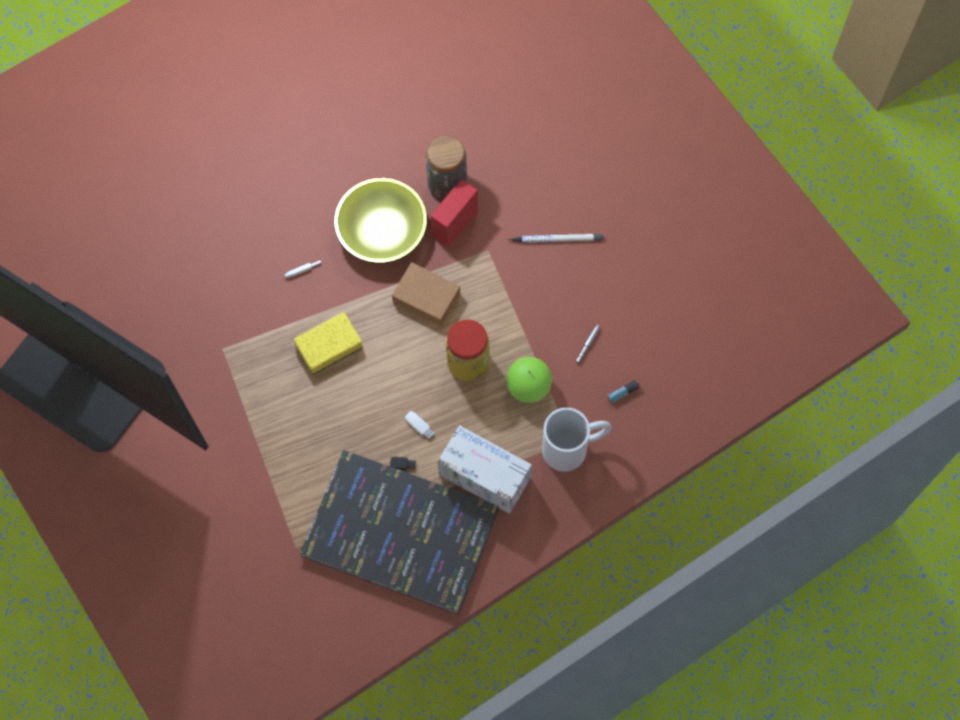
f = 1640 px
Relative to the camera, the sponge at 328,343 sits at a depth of 2.51 meters.
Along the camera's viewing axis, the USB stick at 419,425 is 2.48 meters out.
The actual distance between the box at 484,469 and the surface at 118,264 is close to 0.68 meters.
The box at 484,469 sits 2.39 meters from the camera.
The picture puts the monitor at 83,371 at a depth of 2.51 meters.
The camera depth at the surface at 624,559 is 3.10 meters.
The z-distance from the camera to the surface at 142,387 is 2.24 meters.
